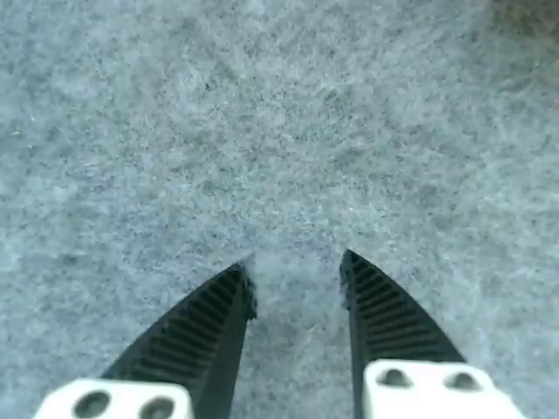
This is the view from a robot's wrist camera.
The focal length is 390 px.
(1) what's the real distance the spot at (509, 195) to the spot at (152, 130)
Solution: 0.120 m
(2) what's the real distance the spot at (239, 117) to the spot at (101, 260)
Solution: 0.068 m
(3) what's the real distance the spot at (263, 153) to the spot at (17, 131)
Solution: 0.086 m
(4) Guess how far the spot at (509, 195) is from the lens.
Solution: 0.128 m
